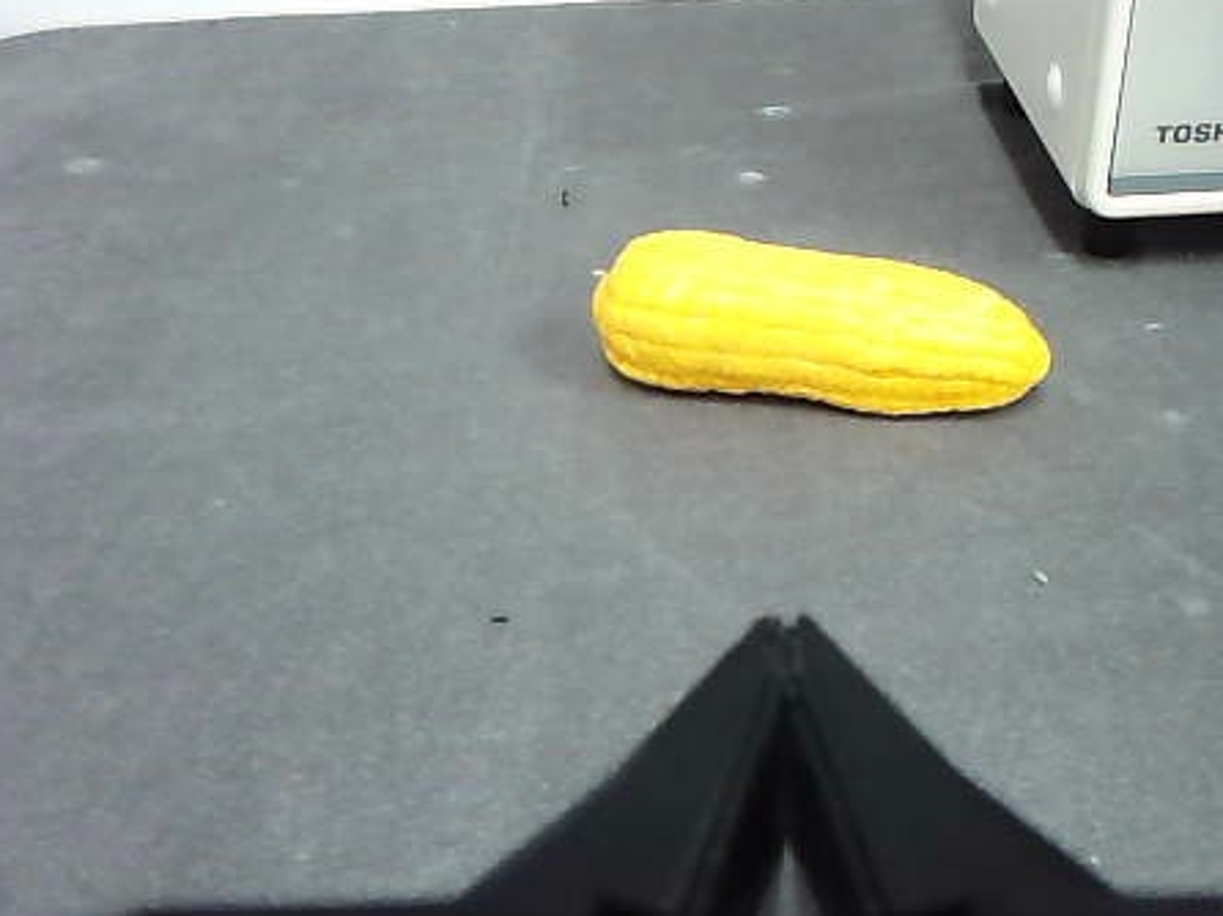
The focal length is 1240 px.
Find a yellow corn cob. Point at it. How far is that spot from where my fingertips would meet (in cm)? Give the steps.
Where the fingertips would meet: pixel (793, 707), depth ≈ 12.3 cm
Yellow corn cob: pixel (697, 311), depth ≈ 35.5 cm
Ahead = object depth − fingertip depth = 35.5 − 12.3 = 23.2 cm
Right of the fingertips ≈ -2.5 cm
Down from the fingertips ≈ -5.7 cm
Straight-line distance = √(ahead² + right² + down²) = √(23.2² + (-2.5)² + (-5.7)²) = 24.0 cm
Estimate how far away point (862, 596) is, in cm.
30.2
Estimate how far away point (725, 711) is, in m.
0.105
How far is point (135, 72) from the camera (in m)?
0.637
